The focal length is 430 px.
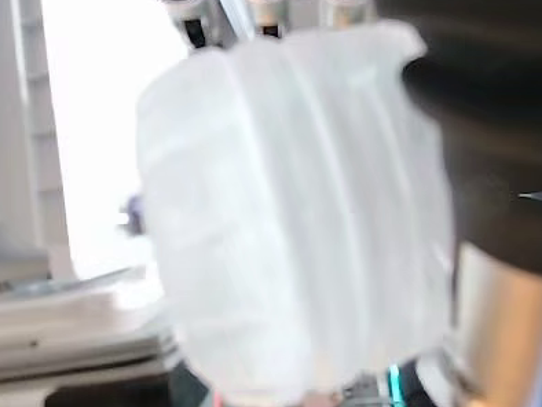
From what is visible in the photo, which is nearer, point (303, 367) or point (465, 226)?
point (465, 226)

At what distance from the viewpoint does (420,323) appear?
0.390 feet

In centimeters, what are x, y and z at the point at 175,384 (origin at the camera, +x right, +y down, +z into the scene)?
(-2.9, 5.5, 13.5)

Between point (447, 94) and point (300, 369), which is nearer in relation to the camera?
point (447, 94)

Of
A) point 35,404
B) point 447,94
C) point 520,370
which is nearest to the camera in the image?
point 447,94

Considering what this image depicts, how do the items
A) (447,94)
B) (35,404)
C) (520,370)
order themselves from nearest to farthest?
(447,94) → (520,370) → (35,404)

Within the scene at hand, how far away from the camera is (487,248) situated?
81mm

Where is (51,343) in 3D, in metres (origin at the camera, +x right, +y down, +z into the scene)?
(-0.073, 0.047, 0.154)

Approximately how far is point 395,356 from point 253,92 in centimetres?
8.6

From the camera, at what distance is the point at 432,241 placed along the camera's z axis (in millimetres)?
112

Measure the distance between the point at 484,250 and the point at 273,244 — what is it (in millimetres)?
51

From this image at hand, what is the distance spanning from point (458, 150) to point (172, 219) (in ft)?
0.242

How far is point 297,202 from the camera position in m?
0.109

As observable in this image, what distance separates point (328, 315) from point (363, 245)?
0.073 ft

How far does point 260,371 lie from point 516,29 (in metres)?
0.103

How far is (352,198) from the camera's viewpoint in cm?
10.9

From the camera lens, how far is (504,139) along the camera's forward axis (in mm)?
61

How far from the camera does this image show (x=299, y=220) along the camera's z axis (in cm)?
10.9

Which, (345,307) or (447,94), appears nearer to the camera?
(447,94)

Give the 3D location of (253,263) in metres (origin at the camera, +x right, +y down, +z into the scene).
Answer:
(-0.004, 0.015, 0.112)

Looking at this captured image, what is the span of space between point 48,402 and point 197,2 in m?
0.134

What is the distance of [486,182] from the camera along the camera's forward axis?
0.070m

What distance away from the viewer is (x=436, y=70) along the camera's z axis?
0.218 ft
